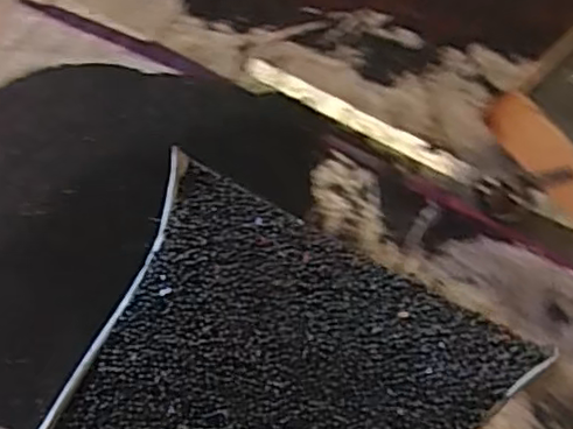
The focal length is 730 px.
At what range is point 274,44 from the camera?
1.59 meters

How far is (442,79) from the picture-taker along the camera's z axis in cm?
162.6

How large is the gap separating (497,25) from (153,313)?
1.41m

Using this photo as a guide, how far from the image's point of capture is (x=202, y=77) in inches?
59.58

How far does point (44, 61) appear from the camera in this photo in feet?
4.83

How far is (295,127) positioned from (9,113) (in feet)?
1.86

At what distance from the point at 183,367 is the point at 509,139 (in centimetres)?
109.0

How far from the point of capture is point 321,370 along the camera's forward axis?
44.0cm

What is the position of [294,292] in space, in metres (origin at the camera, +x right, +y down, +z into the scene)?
(0.003, 0.050, 0.463)

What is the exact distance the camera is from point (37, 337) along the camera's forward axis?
1.18 metres

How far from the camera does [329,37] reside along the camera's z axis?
5.381 ft

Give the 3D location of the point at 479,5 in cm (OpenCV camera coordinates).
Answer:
(38.7, -43.2, 167.0)

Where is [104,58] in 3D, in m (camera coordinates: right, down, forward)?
(-0.381, -0.320, 1.490)

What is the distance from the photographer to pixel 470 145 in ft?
5.04

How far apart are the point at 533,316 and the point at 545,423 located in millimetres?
206

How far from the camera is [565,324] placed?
4.728 ft
